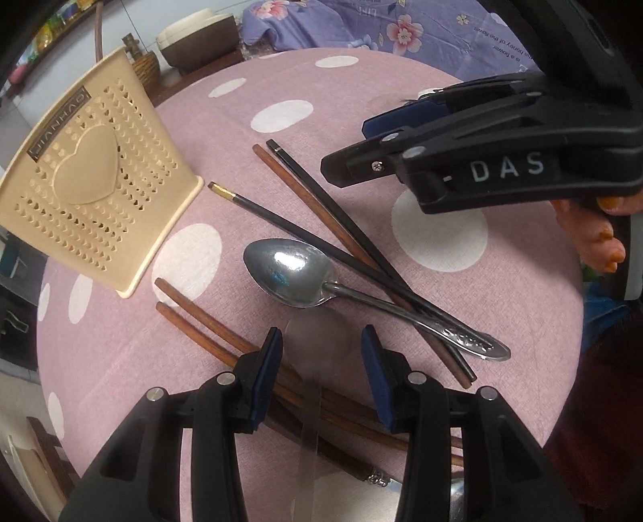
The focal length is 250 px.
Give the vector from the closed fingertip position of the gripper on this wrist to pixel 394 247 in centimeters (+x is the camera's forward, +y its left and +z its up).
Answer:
(1.1, -4.3, 4.8)

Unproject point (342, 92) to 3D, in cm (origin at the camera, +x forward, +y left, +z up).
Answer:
(23.1, -2.4, 20.5)

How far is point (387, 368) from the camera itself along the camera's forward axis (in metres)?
0.082

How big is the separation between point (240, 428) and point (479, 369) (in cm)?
11.7

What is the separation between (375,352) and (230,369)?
8.5 cm

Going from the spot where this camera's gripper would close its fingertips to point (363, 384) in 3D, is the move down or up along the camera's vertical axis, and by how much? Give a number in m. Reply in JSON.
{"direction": "down", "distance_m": 0.023}

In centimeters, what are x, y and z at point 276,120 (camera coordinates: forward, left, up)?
(22.2, 4.8, 15.6)

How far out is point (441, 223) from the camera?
5.62 inches

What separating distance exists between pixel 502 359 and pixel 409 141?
120mm

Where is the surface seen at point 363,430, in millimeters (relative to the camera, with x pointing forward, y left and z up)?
(102, -20, -79)

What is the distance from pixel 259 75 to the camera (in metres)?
0.307

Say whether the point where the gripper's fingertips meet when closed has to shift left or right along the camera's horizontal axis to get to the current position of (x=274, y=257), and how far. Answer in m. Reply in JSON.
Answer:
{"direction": "left", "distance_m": 0.024}

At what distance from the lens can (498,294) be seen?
118mm

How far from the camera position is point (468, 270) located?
12.7cm

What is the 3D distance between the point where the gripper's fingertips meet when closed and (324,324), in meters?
0.006

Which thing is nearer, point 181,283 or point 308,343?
point 308,343

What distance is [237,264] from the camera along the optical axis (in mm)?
154

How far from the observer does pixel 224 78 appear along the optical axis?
34.2 centimetres

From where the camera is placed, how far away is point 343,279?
0.138m

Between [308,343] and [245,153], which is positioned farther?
[245,153]

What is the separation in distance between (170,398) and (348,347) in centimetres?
8.8

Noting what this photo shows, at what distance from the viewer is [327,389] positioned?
115mm

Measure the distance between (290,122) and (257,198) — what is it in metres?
0.104

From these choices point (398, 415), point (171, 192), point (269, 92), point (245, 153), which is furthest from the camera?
point (269, 92)

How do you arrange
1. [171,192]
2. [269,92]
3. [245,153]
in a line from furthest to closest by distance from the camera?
[269,92], [245,153], [171,192]

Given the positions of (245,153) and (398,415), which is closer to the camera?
(398,415)

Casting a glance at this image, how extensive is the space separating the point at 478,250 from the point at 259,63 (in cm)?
50.2
